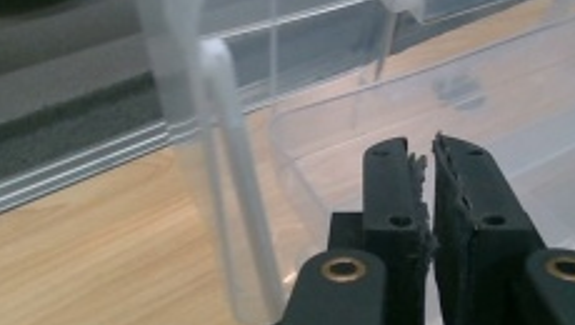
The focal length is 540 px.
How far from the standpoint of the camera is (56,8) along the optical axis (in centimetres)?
175.8

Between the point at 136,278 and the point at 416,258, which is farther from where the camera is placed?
the point at 136,278

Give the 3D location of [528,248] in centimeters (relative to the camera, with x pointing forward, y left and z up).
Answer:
(7.4, -3.5, -1.2)

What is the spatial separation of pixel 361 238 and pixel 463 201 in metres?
0.017

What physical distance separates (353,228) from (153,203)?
13.67 inches

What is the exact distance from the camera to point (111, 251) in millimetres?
390

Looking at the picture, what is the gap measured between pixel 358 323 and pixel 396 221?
0.024 meters

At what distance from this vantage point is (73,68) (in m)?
1.540

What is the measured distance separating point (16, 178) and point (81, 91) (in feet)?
0.921

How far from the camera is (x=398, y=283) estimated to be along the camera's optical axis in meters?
0.079

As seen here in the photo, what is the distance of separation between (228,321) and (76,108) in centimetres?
124.2

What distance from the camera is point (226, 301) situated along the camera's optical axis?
355 mm

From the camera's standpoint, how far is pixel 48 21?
1.707 meters

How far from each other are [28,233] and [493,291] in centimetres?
38.9

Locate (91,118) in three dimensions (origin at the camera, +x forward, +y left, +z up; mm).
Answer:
(1470, 494, 113)

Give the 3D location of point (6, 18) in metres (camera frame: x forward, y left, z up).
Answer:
(1.727, 0.823, 0.428)

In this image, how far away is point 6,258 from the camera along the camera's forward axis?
391 mm

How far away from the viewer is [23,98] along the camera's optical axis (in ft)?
4.791

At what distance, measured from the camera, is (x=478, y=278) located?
3.03 inches
